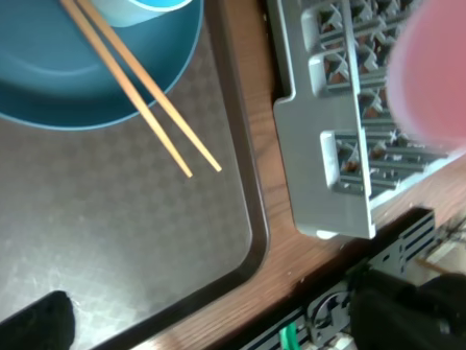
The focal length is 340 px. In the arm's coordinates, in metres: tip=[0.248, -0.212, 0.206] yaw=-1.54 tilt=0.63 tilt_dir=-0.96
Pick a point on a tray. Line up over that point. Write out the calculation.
Tray: pixel (33, 212)
Spot straight below the gripper: (71, 199)
Offset right in the picture ≈ -0.028 m
Offset up in the picture ≈ -0.008 m
Picture right, in the arm's axes = (cos(yaw), sin(yaw)) = (cos(-1.54), sin(-1.54)) = (0.031, -1.000)
Picture up, in the arm's axes = (-sin(yaw), cos(yaw)) = (1.000, 0.031)
Move = offset right × picture right + offset up × picture up = -0.028 × (0.031, -1.000) + (-0.008) × (1.000, 0.031) = (-0.009, 0.028) m
Goal = tip + move = (0.248, -0.212) + (-0.009, 0.028) = (0.239, -0.184) m
Distance to move = √((-0.009)² + 0.028²) = 0.029 m
Lined up before moving (within 0.02 m)? 0.029 ≥ 0.02, so no
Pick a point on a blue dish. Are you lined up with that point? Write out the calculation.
Blue dish: pixel (3, 48)
Spot straight below the gripper: (71, 199)
Offset right in the picture ≈ -0.042 m
Offset up in the picture ≈ 0.111 m
Picture right, in the arm's axes = (cos(yaw), sin(yaw)) = (cos(-1.54), sin(-1.54)) = (0.031, -1.000)
Picture up, in the arm's axes = (-sin(yaw), cos(yaw)) = (1.000, 0.031)
Move = offset right × picture right + offset up × picture up = -0.042 × (0.031, -1.000) + 0.111 × (1.000, 0.031) = (0.110, 0.045) m
Goal = tip + move = (0.248, -0.212) + (0.110, 0.045) = (0.358, -0.167) m
Distance to move = √(0.110² + 0.045²) = 0.119 m
Lined up (within 0.02 m)? 0.119 ≥ 0.02, so no
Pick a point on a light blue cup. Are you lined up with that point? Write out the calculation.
Light blue cup: pixel (128, 17)
Spot straight below the gripper: (71, 199)
Offset right in the picture ≈ 0.033 m
Offset up in the picture ≈ 0.131 m
Picture right, in the arm's axes = (cos(yaw), sin(yaw)) = (cos(-1.54), sin(-1.54)) = (0.031, -1.000)
Picture up, in the arm's axes = (-sin(yaw), cos(yaw)) = (1.000, 0.031)
Move = offset right × picture right + offset up × picture up = 0.033 × (0.031, -1.000) + 0.131 × (1.000, 0.031) = (0.132, -0.029) m
Goal = tip + move = (0.248, -0.212) + (0.132, -0.029) = (0.380, -0.241) m
Distance to move = √(0.132² + (-0.029)²) = 0.135 m
Lined up (within 0.02 m)? 0.135 ≥ 0.02, so no
